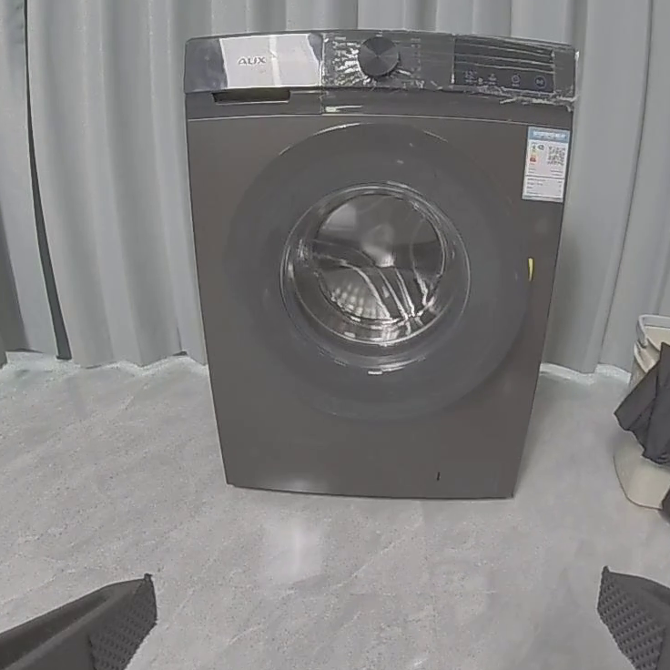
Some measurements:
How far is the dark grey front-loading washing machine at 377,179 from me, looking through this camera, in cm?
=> 67.2
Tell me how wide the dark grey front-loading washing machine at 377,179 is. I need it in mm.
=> 583
